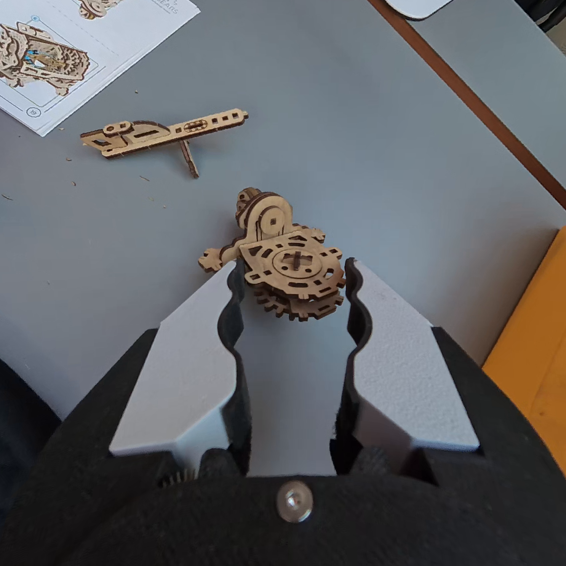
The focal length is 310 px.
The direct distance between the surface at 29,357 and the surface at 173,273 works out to 0.075 m.
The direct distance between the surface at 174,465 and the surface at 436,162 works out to 0.266 m.
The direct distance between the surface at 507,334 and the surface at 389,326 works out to 0.171 m.
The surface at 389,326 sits 0.091 m from the camera.
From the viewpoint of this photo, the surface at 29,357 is 0.151 m away.
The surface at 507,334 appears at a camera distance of 0.205 m.
